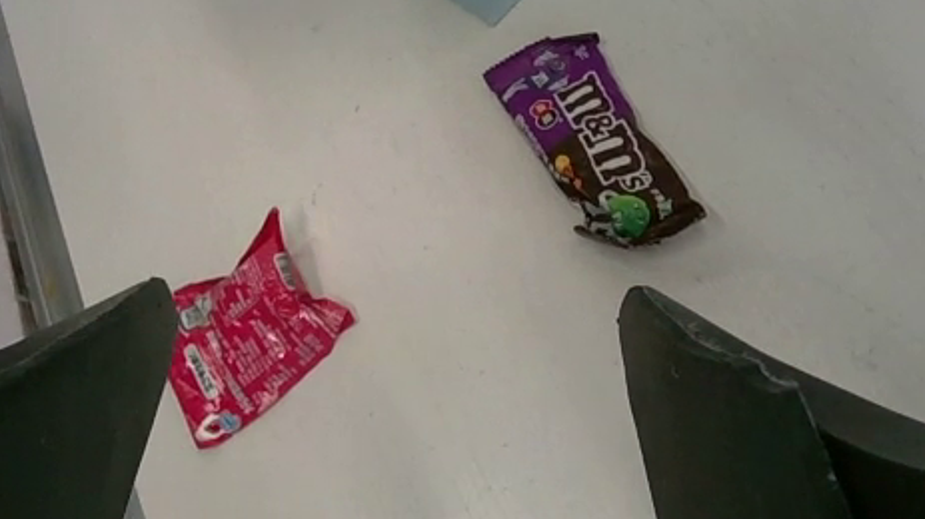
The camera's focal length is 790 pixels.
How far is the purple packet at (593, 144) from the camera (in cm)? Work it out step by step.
True size ≈ 4.8 cm
Opposite edges: (549, 172), (636, 118)
Size in pixels = √((636 - 549)² + (172 - 118)²) = 102 px
Distance = focal length × true size / size in pixels = 790 × 4.8 / 102 = 37.2 cm
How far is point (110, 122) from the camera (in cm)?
50.8
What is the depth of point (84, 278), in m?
0.47
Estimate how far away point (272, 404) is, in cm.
39.7
